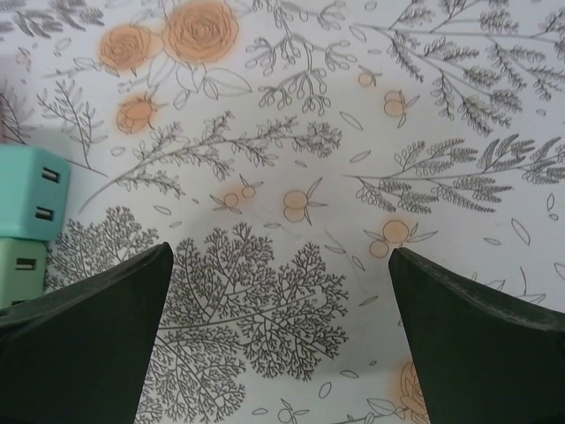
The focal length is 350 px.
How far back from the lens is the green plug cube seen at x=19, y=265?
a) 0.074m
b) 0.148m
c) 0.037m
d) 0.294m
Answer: b) 0.148m
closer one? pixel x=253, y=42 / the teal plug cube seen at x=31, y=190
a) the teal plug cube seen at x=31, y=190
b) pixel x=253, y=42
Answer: a) the teal plug cube seen at x=31, y=190
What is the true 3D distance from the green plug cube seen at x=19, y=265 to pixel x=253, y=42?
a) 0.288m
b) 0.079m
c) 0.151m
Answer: c) 0.151m
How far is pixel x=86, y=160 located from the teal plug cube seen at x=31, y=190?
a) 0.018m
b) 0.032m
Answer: b) 0.032m
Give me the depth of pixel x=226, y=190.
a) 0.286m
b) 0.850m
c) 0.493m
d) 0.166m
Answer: d) 0.166m
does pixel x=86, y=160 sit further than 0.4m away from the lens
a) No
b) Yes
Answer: a) No
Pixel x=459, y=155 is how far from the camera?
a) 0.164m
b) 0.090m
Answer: a) 0.164m
